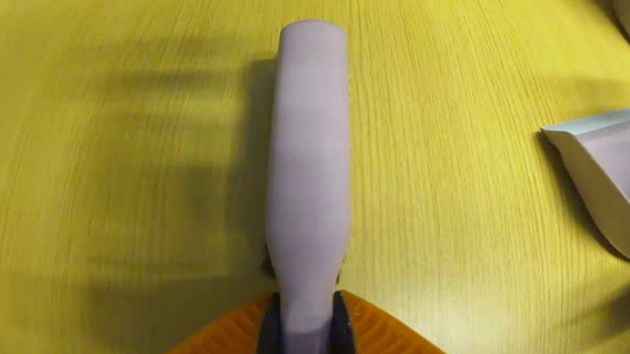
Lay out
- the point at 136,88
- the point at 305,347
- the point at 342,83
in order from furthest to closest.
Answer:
the point at 136,88, the point at 342,83, the point at 305,347

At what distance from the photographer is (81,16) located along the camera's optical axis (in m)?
0.229

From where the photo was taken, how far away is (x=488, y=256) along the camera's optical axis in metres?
0.187

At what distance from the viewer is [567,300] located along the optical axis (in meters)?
0.178

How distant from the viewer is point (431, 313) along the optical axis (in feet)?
0.578

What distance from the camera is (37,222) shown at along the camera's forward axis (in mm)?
172

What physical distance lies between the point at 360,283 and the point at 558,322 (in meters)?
0.141

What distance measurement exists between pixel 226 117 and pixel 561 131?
22.3 cm

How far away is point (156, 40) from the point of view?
0.733 feet

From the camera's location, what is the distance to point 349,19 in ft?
0.792

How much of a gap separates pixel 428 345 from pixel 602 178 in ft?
0.550

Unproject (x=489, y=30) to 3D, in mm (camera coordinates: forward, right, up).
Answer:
(250, 150, 136)

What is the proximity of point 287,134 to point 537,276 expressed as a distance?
0.595ft

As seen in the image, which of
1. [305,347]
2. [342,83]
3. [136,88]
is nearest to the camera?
[305,347]

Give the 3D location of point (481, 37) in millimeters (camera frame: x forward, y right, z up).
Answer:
(247, 138, 126)

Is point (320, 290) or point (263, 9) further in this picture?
point (263, 9)

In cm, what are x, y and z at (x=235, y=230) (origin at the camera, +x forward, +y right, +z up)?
(18.4, -4.2, -3.3)

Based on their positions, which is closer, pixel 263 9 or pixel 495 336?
pixel 495 336

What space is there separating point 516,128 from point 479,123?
0.101 ft

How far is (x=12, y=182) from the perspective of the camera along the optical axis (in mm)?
177

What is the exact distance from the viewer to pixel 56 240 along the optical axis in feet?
0.560

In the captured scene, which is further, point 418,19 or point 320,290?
point 418,19

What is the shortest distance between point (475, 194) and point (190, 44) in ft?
0.725
